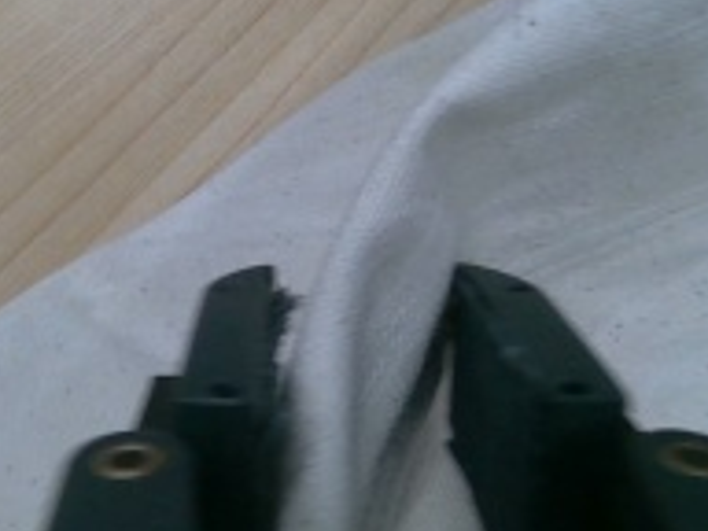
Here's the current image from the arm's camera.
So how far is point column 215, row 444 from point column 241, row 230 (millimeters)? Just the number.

96

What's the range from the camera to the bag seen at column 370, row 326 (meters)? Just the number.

0.108

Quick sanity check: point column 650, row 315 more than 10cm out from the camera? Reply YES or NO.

YES

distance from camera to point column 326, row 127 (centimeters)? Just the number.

18.0

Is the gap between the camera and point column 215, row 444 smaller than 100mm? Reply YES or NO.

YES

